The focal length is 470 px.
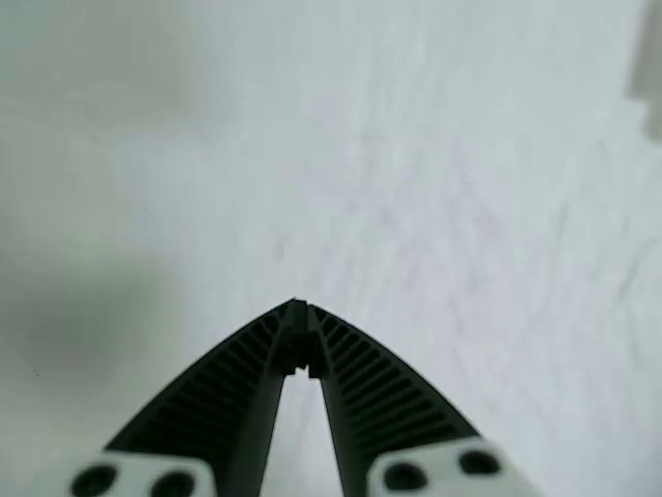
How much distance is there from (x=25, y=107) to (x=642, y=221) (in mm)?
234

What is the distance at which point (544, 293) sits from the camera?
192mm

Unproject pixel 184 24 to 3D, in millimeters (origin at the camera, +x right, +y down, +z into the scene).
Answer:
(-49, -75, 158)

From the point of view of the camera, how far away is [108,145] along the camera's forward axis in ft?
0.569

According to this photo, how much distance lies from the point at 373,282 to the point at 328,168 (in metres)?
0.051

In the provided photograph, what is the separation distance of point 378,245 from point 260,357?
90 mm

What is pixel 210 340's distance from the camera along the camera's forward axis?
0.204 meters

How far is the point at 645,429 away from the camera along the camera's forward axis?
0.709 feet

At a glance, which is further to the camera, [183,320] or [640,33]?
[183,320]

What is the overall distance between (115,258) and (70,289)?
25mm

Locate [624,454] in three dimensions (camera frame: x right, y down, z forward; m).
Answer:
(0.140, 0.098, 0.222)

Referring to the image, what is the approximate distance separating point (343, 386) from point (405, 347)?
4.31 inches

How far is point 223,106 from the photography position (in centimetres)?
16.7

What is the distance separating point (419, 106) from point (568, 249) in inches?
3.24

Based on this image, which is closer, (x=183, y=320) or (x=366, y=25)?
(x=366, y=25)

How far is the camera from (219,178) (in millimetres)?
177

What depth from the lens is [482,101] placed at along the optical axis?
16.5 centimetres

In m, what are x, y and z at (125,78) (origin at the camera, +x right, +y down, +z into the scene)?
(-0.072, -0.059, 0.165)

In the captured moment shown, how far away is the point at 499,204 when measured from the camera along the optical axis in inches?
7.02

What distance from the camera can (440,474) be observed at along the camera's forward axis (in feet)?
0.235
